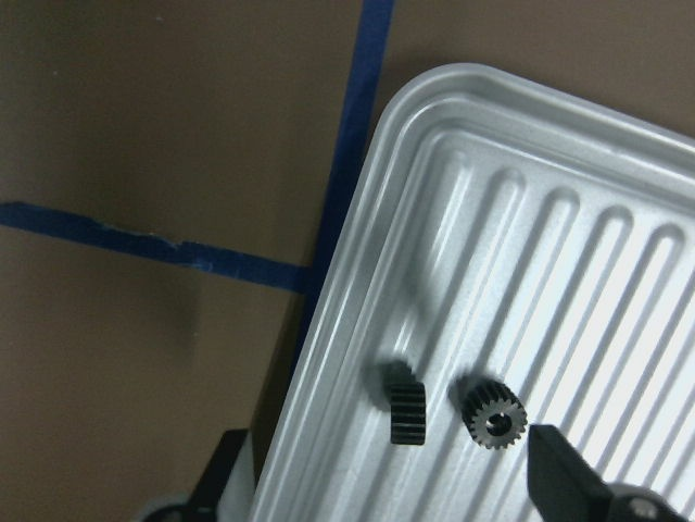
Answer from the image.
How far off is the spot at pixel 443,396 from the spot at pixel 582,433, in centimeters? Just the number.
5.7
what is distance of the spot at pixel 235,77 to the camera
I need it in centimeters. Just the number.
17.1
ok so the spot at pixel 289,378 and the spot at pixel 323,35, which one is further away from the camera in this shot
spot at pixel 289,378
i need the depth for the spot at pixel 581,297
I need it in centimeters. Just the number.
18.5
